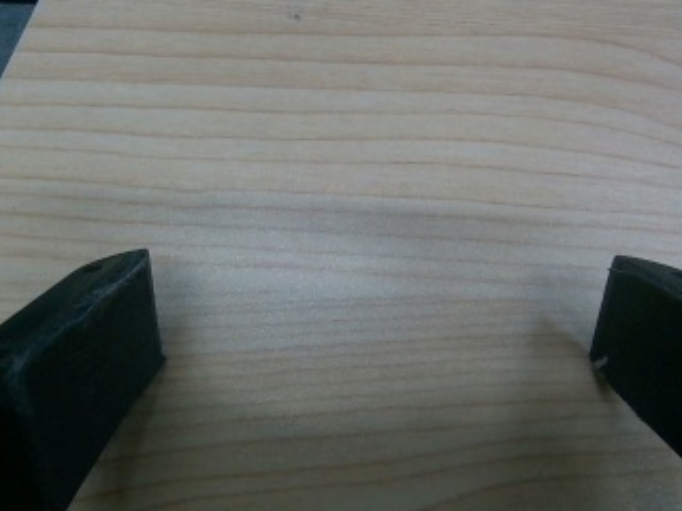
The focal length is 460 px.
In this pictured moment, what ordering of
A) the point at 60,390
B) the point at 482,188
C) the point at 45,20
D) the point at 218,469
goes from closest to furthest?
1. the point at 60,390
2. the point at 218,469
3. the point at 482,188
4. the point at 45,20

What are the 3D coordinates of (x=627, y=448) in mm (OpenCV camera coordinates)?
(57, 38, 92)

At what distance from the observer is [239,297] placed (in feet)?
0.344

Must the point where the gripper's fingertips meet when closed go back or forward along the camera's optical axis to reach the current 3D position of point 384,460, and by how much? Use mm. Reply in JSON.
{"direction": "back", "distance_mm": 23}

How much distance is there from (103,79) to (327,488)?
0.412 ft

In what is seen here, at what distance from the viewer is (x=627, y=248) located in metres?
0.111

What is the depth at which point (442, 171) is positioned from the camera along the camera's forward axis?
4.74 inches

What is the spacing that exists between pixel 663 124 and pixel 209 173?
124 mm

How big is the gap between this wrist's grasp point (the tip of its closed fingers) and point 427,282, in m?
0.014

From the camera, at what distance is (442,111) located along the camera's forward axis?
0.129 metres

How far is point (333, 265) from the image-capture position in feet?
0.356

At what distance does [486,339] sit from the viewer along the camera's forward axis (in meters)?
0.101

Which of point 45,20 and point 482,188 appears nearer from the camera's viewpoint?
point 482,188

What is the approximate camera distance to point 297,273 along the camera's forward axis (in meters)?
0.108

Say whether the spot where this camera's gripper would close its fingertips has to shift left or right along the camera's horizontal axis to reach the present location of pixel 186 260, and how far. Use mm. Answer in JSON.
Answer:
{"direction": "left", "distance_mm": 44}

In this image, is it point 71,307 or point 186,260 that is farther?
point 186,260

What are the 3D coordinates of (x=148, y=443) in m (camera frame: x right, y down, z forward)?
(-0.039, 0.038, 0.091)

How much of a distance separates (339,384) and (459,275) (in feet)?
0.122

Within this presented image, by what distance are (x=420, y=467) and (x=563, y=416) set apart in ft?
0.103

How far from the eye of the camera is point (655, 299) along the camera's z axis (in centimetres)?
7.4

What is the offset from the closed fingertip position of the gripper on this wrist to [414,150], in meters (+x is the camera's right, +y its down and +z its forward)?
(0.012, -0.036, 0.010)

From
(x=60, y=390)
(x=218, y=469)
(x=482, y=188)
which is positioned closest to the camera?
(x=60, y=390)

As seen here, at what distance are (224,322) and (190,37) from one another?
9.4cm

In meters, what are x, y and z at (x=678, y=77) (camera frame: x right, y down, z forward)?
(0.099, -0.052, 0.136)

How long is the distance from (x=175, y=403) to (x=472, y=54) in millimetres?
125

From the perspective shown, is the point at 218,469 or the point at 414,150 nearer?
the point at 218,469

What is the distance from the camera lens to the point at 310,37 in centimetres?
14.2
